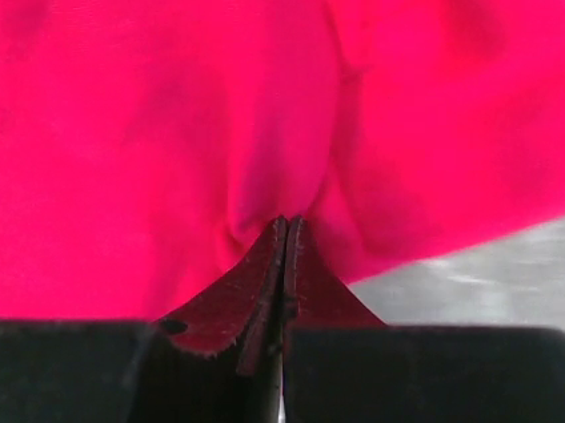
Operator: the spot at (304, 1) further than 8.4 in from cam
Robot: No
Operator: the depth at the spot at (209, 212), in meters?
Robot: I'd estimate 0.158 m.
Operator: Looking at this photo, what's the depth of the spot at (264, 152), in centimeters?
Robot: Estimated at 14.7 cm.
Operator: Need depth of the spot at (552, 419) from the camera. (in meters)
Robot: It's about 0.030 m away.
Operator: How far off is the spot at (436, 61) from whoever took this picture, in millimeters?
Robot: Depth: 139 mm.
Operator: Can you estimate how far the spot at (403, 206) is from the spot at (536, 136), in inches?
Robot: About 1.7 in apart.
